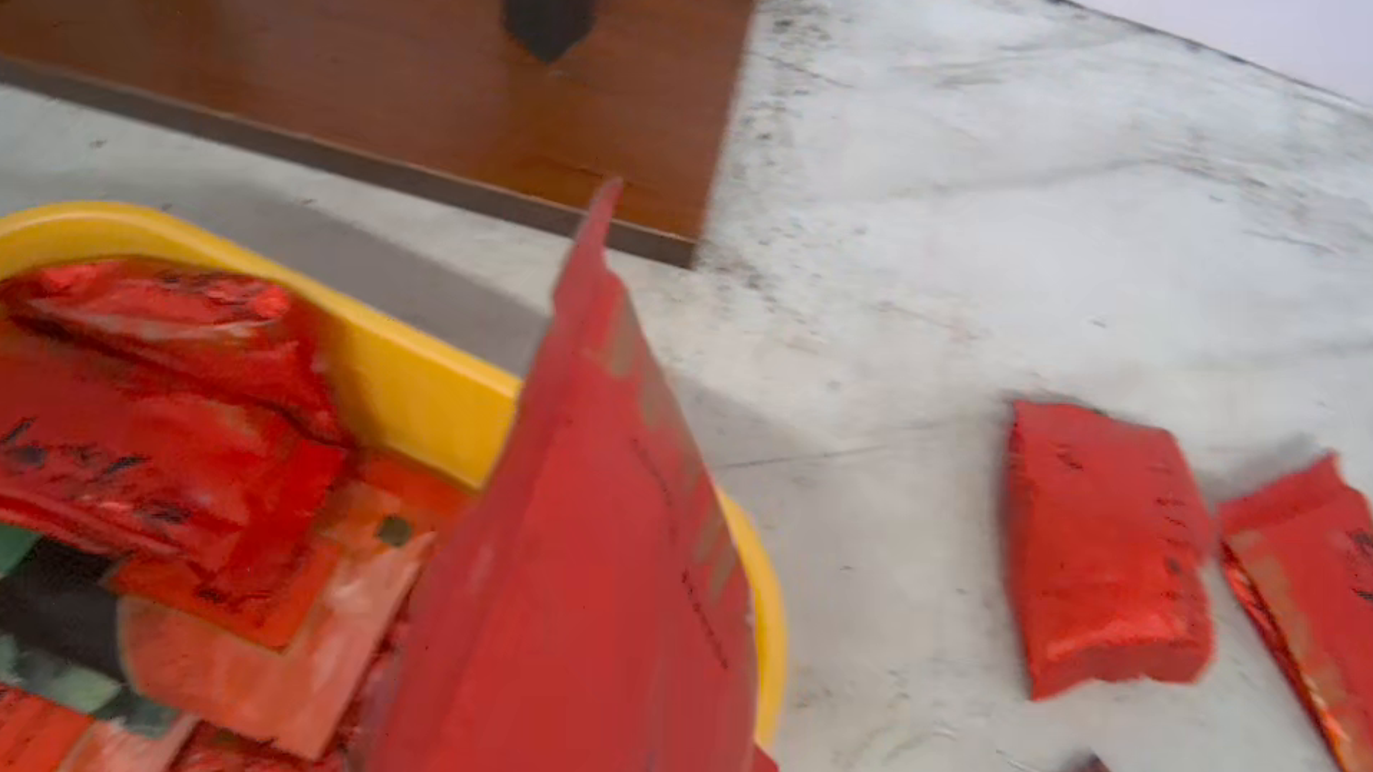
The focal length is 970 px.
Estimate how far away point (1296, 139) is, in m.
0.407
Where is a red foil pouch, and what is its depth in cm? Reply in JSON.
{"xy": [1322, 589], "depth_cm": 31.7}
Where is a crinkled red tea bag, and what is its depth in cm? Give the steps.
Pixel: (222, 325)
Edges: (168, 368), (207, 270)
Apparent size = sqrt((207 - 168)^2 + (368 - 270)^2) = 105 px
Actual size: about 2.7 cm
Depth = focal length * actual size / apparent size = 970 * 2.7 / 105 = 24.9 cm
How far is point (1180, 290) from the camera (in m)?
0.373
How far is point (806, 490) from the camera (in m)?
0.326
